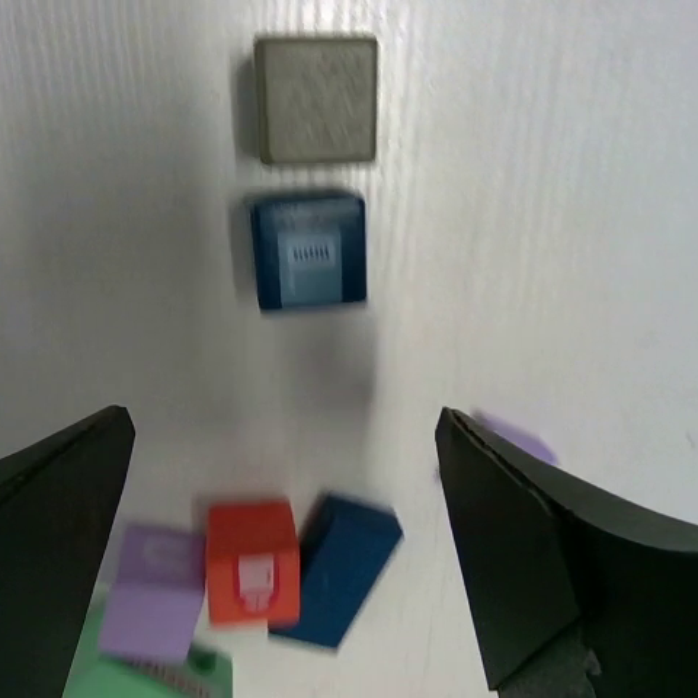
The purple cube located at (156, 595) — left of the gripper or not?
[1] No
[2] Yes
2
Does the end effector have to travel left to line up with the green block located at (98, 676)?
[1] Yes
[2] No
1
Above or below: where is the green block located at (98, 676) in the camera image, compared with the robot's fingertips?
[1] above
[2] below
2
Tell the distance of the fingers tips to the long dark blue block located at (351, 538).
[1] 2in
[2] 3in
2
